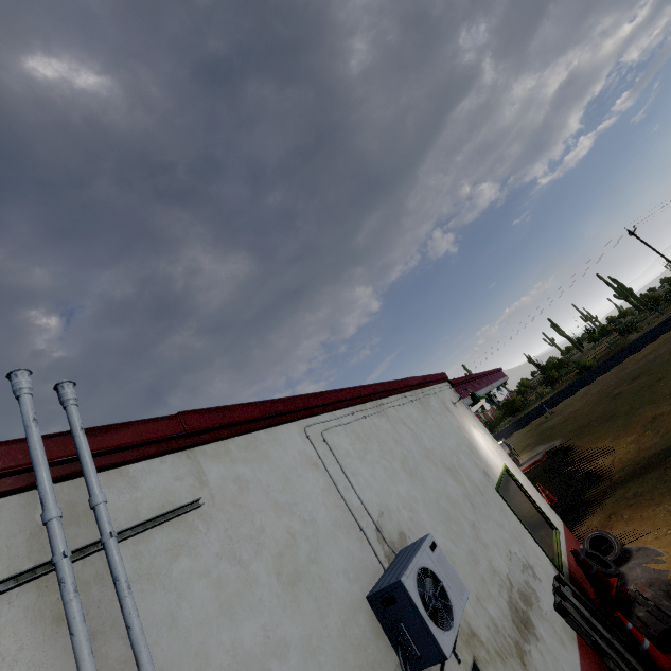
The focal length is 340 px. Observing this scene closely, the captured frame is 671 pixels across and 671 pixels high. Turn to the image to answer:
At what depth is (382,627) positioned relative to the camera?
256 centimetres

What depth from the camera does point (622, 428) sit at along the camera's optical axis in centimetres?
1365

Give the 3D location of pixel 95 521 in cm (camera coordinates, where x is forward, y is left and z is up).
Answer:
(177, 125, -97)

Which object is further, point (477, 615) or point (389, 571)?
point (477, 615)

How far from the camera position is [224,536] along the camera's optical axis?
225cm

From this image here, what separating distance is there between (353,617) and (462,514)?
9.25ft

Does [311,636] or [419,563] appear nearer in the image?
[311,636]

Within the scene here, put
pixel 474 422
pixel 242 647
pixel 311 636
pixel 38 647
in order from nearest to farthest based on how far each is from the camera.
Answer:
1. pixel 38 647
2. pixel 242 647
3. pixel 311 636
4. pixel 474 422

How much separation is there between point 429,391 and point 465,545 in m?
3.63

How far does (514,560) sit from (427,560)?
304cm

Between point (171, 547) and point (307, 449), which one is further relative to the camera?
point (307, 449)

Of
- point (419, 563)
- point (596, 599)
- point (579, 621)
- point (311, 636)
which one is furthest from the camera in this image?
point (596, 599)

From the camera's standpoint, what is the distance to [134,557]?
185 centimetres

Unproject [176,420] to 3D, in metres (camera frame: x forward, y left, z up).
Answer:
(2.50, 1.18, -0.64)

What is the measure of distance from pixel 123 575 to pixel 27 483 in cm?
67

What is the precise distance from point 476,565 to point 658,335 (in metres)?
29.0

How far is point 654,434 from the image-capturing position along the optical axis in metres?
11.2

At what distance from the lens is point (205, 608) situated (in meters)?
1.91

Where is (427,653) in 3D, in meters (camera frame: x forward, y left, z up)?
(2.38, -0.65, -2.24)

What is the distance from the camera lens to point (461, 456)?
625cm

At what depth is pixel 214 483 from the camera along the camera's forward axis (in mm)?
2466

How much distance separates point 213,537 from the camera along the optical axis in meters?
2.20

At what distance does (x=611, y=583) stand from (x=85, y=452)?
7.88 m
